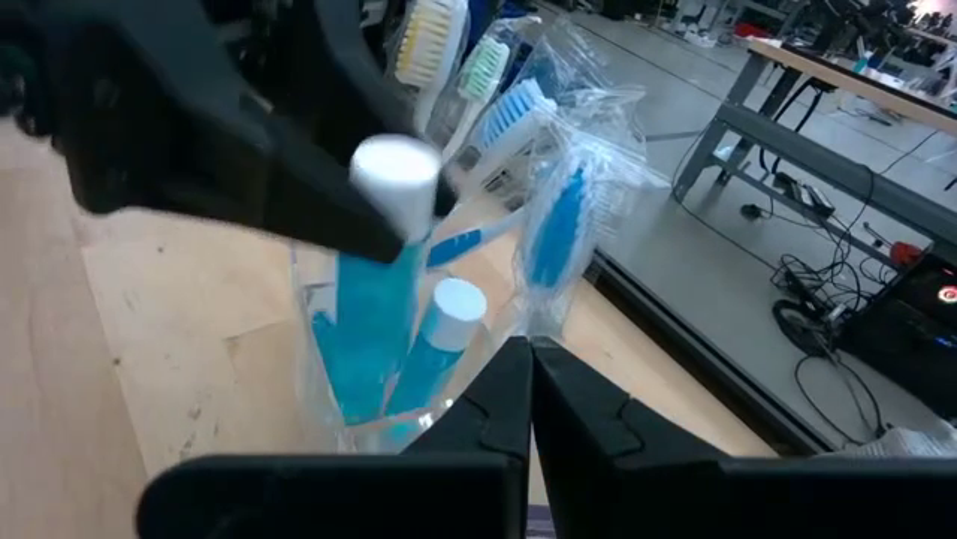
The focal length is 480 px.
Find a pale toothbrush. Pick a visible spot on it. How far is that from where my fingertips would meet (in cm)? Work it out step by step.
Where the fingertips would meet: at (527, 353), depth ≈ 10.9 cm
Pale toothbrush: at (429, 44), depth ≈ 15.3 cm
Ahead = object depth - fingertip depth = 15.3 - 10.9 = 4.4 cm
Right of the fingertips ≈ -2.7 cm
Down from the fingertips ≈ -9.1 cm
Total distance = √(ahead² + right² + down²) = √(4.4² + (-2.7)² + (-9.1)²) = 10.5 cm
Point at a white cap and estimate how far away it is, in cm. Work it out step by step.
Location: (397, 163)
Edge pixels: (369, 138), (433, 209)
Span in the image = √((433 - 369)² + (209 - 138)²) = 96 px
Real span ≈ 2.6 cm
Distance = focal length × real span / span in the image = 480 × 2.6 / 96 = 13.0 cm
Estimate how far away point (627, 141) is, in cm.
16.1
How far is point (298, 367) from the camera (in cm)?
25.7
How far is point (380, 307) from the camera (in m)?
0.147
